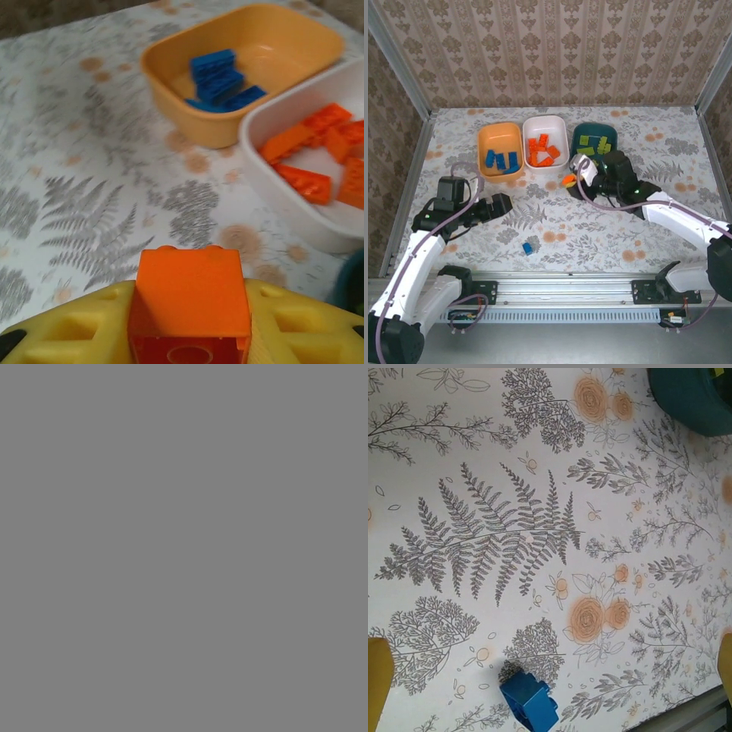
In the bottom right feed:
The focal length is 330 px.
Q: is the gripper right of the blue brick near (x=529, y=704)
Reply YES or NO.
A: YES
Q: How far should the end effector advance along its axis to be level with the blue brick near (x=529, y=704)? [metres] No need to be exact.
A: 0.07 meters
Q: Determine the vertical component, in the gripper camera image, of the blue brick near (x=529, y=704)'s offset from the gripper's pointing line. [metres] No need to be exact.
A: 0.13 meters down
